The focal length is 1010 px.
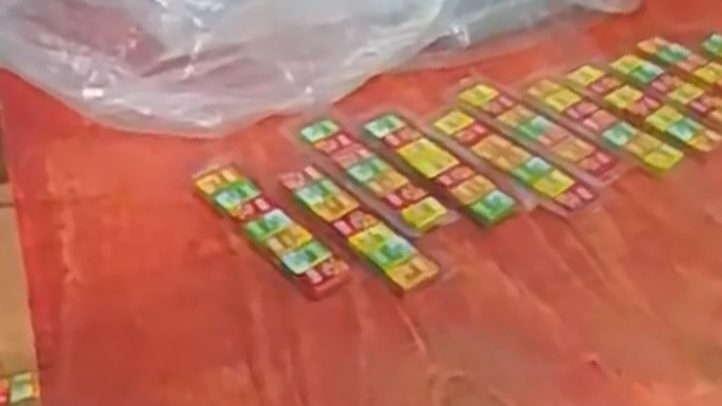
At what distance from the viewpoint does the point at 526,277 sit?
22.17 inches

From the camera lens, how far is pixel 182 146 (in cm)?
65.0

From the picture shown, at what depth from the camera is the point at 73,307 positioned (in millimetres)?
547

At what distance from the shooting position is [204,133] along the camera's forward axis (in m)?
0.660

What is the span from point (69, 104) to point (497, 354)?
0.323 metres

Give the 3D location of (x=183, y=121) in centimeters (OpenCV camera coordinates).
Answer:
(-11.4, -5.3, 65.8)

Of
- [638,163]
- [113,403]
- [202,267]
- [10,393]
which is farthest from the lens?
[10,393]

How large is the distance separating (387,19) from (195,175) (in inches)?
7.63

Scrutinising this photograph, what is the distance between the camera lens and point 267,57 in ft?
2.305

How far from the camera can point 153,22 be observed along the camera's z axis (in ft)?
2.247

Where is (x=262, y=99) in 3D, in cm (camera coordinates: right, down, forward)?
(-6.5, -6.8, 67.0)

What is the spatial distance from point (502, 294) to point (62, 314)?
233 mm

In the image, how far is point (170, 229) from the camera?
23.04 inches

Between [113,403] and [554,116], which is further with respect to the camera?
[554,116]

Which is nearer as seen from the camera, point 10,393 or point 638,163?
point 638,163

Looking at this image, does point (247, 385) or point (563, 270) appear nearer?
point (247, 385)

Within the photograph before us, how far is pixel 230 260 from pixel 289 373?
0.273 feet

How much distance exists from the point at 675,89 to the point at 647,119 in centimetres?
5.0

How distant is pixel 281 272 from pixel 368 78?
0.195m

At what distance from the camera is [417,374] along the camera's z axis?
51.1 centimetres

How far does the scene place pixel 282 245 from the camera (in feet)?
1.869

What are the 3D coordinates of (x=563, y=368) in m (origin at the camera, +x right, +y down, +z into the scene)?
(0.102, 0.084, 0.509)

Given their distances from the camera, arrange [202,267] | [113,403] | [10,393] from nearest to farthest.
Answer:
[113,403]
[202,267]
[10,393]
